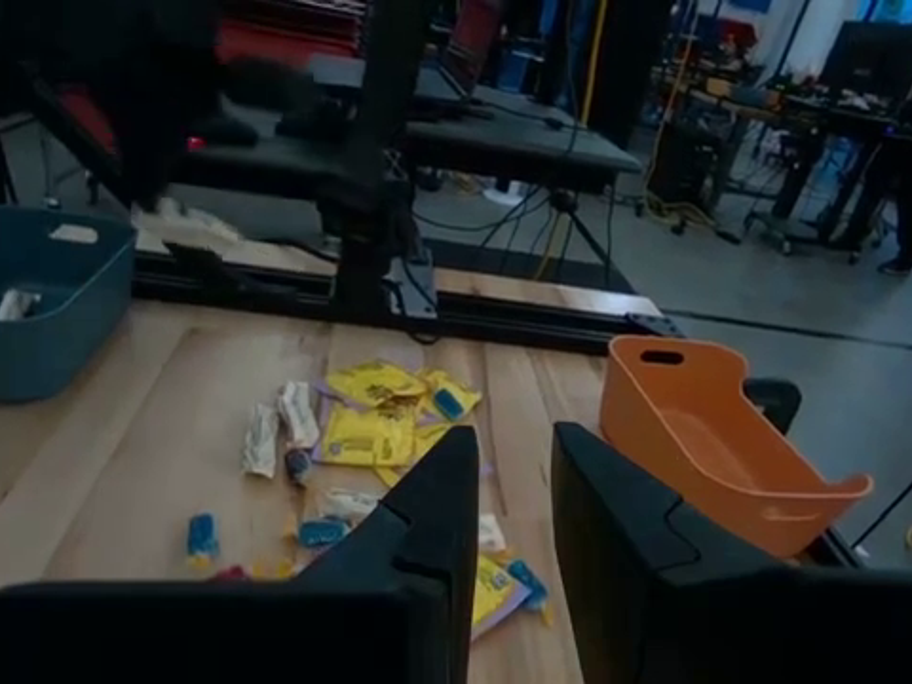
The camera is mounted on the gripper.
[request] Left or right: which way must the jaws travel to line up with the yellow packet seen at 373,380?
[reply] Left.
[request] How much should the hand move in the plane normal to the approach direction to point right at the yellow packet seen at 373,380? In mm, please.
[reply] Left: 70 millimeters / down: 164 millimeters.
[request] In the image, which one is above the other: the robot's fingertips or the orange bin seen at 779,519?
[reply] The robot's fingertips.
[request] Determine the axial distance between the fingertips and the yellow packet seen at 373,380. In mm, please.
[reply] Roughly 400 millimeters.
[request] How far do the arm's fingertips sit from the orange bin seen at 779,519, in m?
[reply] Roughly 0.392 meters.
